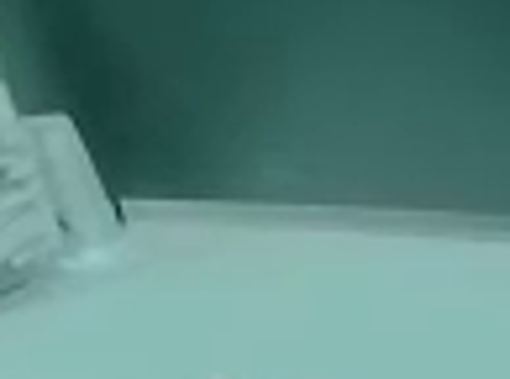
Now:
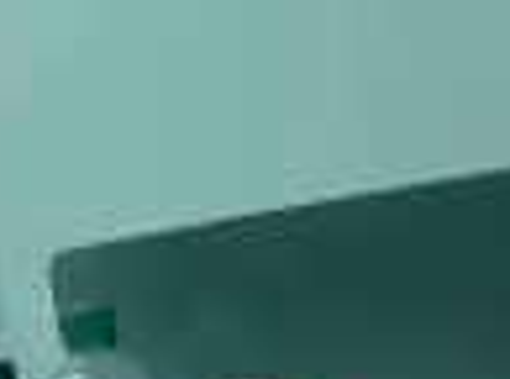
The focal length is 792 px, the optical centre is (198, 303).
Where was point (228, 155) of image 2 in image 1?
out of view
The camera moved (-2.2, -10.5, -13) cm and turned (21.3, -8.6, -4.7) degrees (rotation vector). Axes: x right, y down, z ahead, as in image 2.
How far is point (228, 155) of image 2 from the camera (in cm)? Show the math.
In image 1: out of view, so can't triangulate
Estimated depth ~ 76.3 cm
